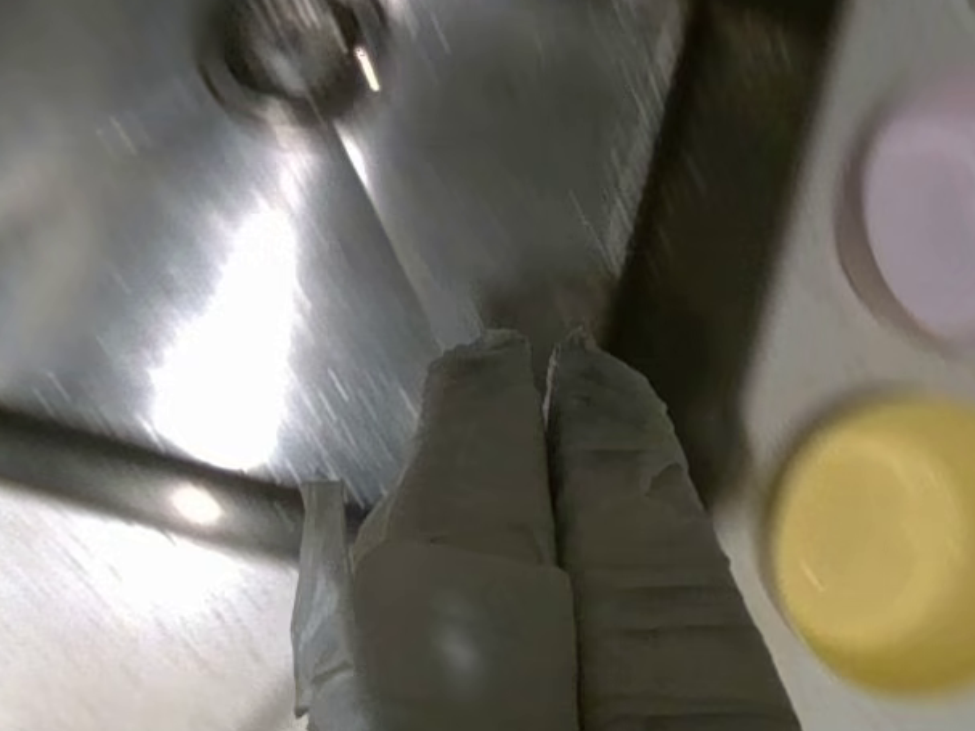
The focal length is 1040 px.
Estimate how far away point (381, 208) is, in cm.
64.8
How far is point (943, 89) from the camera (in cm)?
45.8
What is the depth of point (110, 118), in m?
0.634
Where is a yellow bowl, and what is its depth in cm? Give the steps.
Location: (914, 543)
Endpoints: (913, 396), (913, 696)
Apparent size = 696 - 396 = 300 px
True size ≈ 12.8 cm
Depth = focal length × true size / apparent size = 1040 × 12.8 / 300 = 44.4 cm
